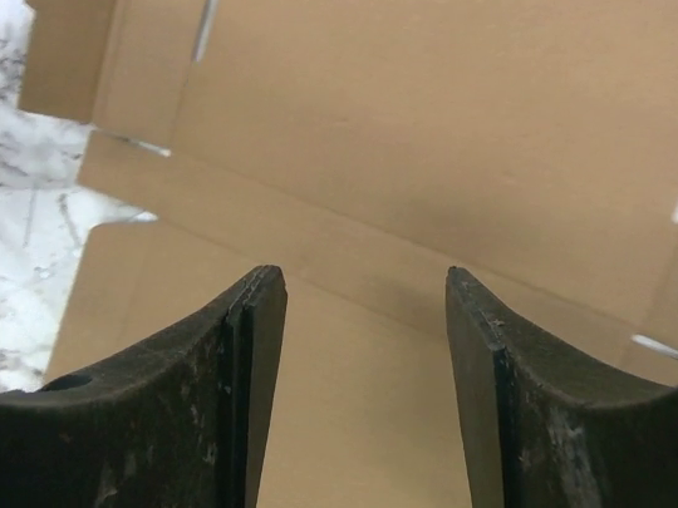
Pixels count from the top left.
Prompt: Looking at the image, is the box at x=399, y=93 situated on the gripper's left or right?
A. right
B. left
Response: A

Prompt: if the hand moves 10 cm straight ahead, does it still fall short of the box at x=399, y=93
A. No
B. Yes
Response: A

